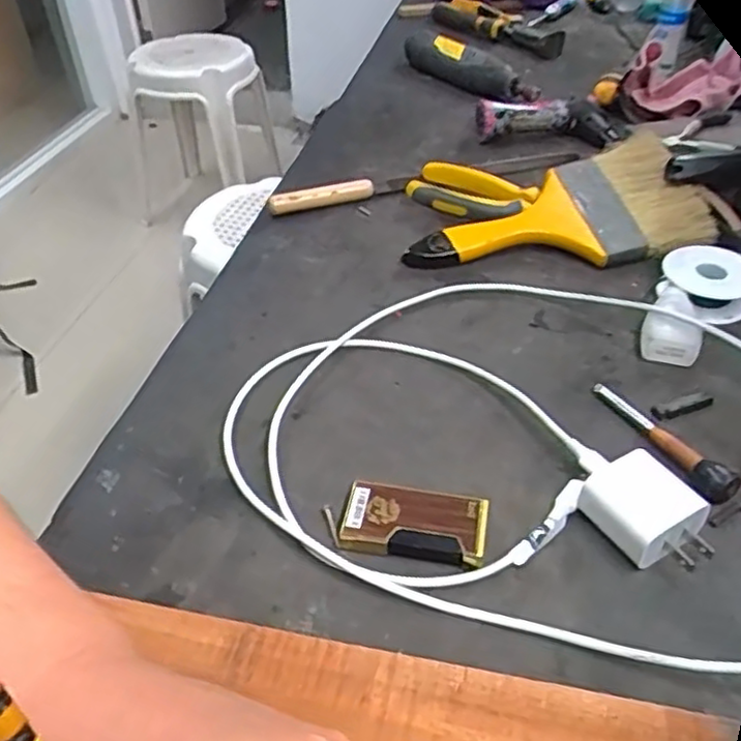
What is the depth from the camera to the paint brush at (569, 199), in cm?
53.8
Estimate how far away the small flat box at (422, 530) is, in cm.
35.0
